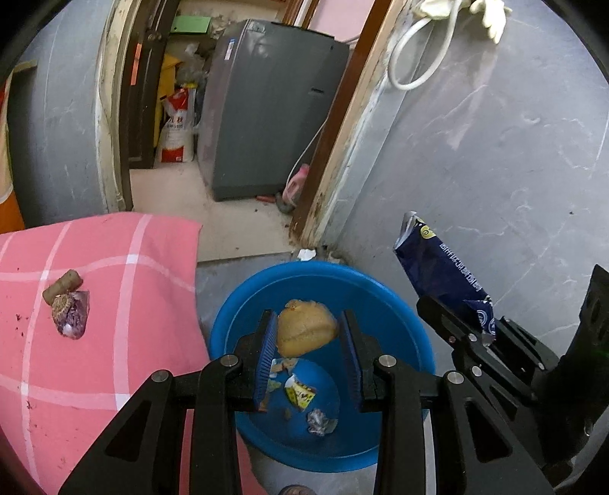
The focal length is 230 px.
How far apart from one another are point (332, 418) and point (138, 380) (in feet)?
1.383

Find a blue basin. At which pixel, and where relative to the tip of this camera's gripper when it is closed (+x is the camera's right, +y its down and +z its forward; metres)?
[228,328], offset (-0.083, 0.043, 0.106)

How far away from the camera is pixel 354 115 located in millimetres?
619

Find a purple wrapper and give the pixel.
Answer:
[72, 316]

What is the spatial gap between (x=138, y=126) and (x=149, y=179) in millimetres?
331

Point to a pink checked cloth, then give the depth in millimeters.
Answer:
[114, 267], 130 millimeters

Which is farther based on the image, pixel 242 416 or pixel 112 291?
pixel 242 416

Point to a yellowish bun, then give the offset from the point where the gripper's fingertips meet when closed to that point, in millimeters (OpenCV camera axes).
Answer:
[305,331], offset (0, 2, -20)

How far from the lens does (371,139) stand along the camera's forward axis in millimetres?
678

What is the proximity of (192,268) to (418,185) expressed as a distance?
645mm

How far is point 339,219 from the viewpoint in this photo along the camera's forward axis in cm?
91.0

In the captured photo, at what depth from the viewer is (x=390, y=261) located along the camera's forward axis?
2.454 ft

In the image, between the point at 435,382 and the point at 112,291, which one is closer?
the point at 435,382

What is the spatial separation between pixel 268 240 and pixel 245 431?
33.22 inches

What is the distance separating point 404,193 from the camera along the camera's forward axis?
66.3 cm

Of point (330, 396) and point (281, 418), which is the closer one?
point (281, 418)

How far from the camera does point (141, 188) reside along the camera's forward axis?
0.952 metres

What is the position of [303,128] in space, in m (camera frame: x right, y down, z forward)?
(-0.012, -0.584, 0.946)

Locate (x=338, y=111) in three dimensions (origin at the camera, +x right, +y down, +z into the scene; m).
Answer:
(0.108, -0.478, 0.659)

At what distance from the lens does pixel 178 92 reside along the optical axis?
3.099 feet

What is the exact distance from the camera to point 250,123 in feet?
2.712
